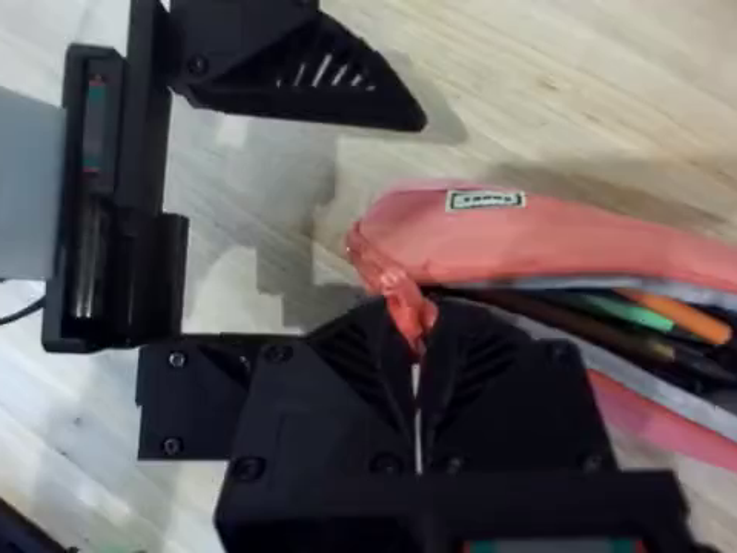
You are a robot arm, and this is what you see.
How far is pixel 72,303 from pixel 610,65 in inches? No need to be exact.
Answer:
11
From the camera's point of view, is pixel 495,197 or pixel 72,303 farther away?
Answer:
pixel 495,197
So how far is pixel 9,240 from pixel 157,512 in inches? No need to be exact.
Answer:
11
